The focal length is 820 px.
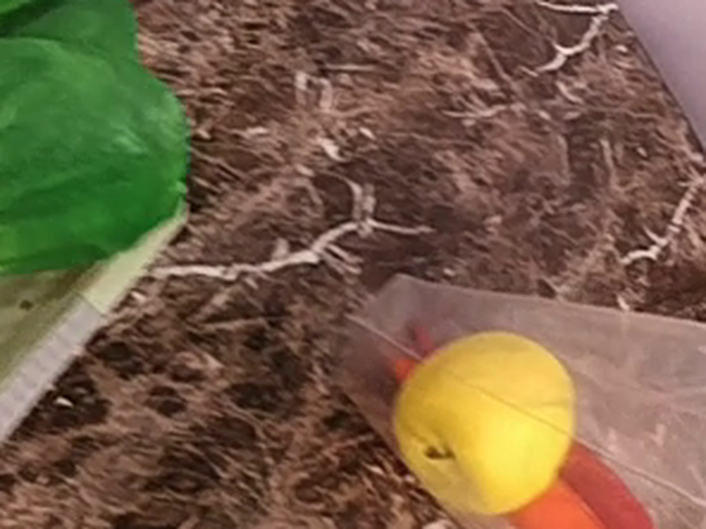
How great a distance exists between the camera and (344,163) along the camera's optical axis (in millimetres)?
466

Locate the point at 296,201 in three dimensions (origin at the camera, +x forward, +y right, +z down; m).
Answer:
(0.439, -0.030, -0.034)

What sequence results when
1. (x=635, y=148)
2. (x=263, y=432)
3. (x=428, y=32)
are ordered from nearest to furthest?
(x=263, y=432) < (x=428, y=32) < (x=635, y=148)

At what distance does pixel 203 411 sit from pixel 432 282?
0.154 meters

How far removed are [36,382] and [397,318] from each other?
0.214 meters

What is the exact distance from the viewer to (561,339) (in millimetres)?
340

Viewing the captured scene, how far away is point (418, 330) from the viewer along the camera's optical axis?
39.2 cm

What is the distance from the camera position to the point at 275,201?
43.1cm

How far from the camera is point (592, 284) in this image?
0.545 m

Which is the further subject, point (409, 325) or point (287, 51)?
point (287, 51)

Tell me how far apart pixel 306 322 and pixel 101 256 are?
0.523ft

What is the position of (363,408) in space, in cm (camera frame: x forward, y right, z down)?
(41.6, 0.6, 7.4)

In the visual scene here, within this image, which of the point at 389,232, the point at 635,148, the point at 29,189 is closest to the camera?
the point at 29,189

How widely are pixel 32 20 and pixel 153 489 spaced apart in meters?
0.208

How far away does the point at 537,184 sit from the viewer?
0.550 metres

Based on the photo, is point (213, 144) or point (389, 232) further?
point (389, 232)

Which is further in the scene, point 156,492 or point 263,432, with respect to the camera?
point 263,432

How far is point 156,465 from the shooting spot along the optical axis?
0.350m

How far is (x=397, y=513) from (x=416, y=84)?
269mm

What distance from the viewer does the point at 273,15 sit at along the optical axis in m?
0.477

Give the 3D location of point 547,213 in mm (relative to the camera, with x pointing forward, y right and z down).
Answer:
(544, 132, -33)

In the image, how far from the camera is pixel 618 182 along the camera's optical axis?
23.77 inches

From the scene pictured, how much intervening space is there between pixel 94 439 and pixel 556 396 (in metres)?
0.196
